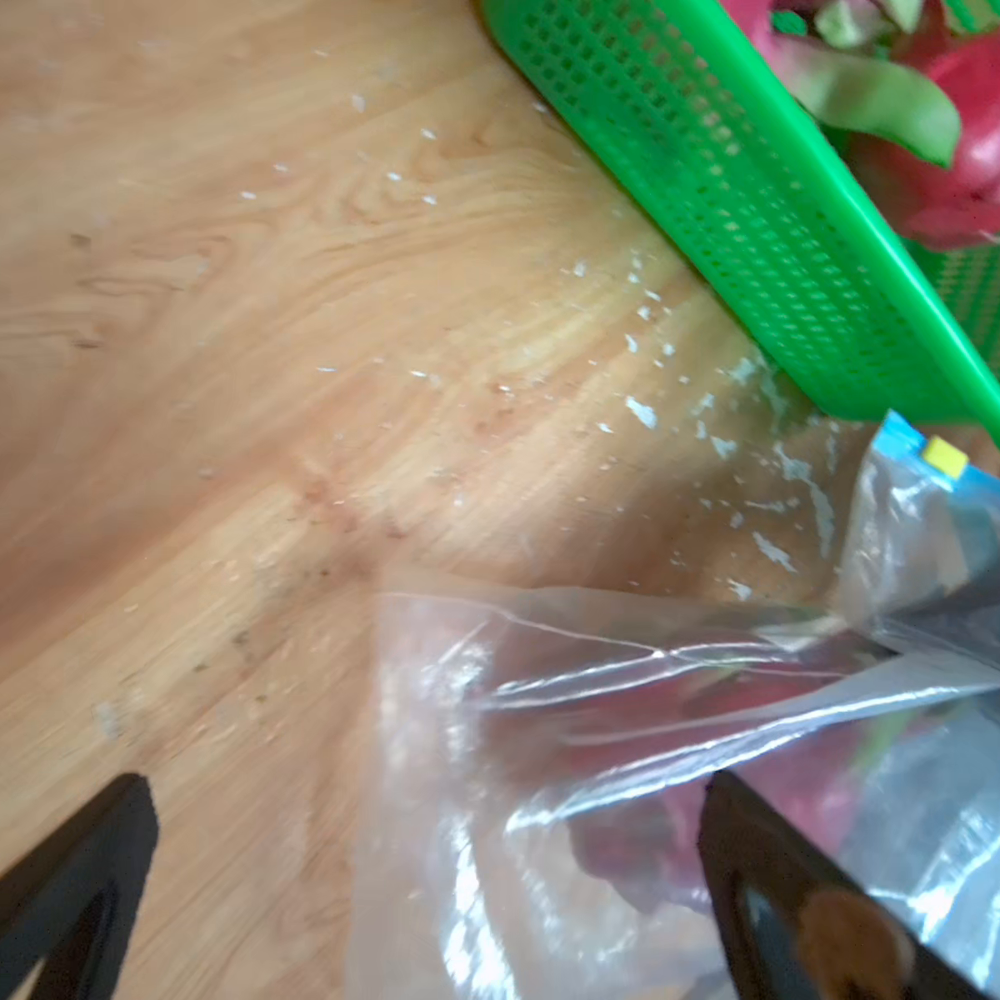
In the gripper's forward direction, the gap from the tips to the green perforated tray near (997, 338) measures 24.6 cm.
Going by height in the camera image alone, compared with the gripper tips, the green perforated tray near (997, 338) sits higher.
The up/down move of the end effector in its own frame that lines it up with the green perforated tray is 1.5 cm up.
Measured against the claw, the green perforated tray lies right.
